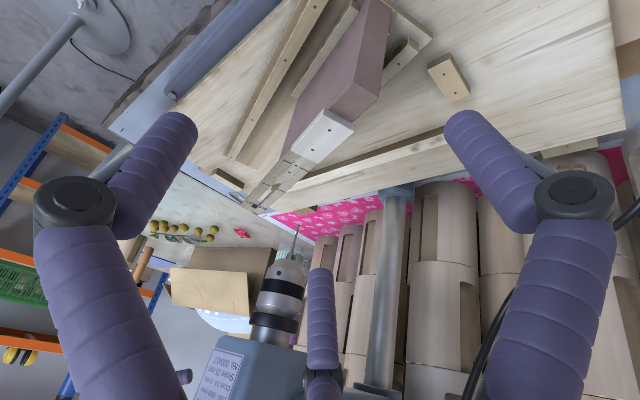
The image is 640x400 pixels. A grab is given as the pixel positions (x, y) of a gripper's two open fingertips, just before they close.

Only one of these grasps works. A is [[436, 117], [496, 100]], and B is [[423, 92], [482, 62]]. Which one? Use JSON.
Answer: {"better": "B", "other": "misses"}

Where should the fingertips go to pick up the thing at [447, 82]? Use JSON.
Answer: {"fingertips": [[421, 89], [481, 62]]}

